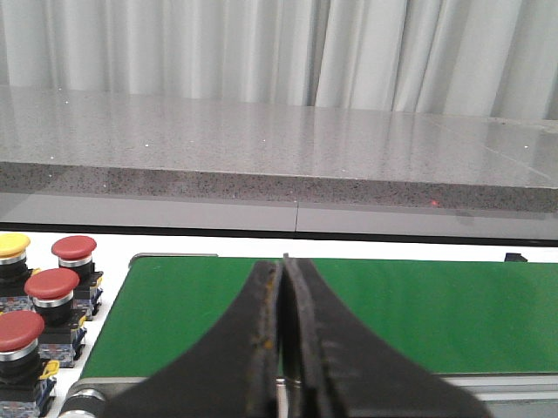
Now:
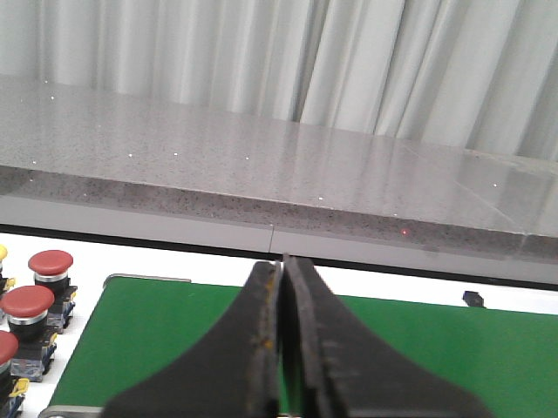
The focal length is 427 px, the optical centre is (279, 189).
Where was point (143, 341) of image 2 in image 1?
[173, 314]
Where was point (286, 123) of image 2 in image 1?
[301, 107]
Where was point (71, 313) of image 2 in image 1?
[99, 300]
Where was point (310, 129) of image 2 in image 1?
[326, 111]
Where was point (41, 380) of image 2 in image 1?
[73, 366]
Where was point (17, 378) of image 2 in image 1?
[47, 360]
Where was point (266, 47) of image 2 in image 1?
[274, 33]
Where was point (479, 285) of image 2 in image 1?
[520, 247]
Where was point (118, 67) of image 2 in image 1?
[128, 68]
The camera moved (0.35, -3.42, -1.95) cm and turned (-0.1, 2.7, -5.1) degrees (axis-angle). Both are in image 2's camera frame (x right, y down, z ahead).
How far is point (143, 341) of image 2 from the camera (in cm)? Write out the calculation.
In image 1: (173, 314)
Lens distortion: small
With the camera's turn undone = (173, 314) rotated by (0.1, -2.7, 5.1) degrees = (141, 304)
Shift in y = 304 - 341 = -37 px
Pixels from centre = 304 - 189 = 115 px
Depth = (focal length · move down - pixels from centre · move ahead) / shift = (427 · (-3.42) - 115 · (-1.95)) / (-37) = (-1460.34 - (-224.25)) / (-37) = -1236.09 / (-37) = 33.4 cm
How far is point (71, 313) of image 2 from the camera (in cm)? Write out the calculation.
In image 1: (99, 300)
Lens distortion: small
With the camera's turn undone = (99, 300) rotated by (0.1, -2.7, 5.1) degrees = (65, 284)
Shift in y = 284 - 313 = -29 px
Pixels from centre = 284 - 189 = 95 px
Depth = (focal length · move down - pixels from centre · move ahead) / shift = (427 · (-3.42) - 95 · (-1.95)) / (-29) = (-1460.34 - (-185.25)) / (-29) = -1275.09 / (-29) = 44.0 cm
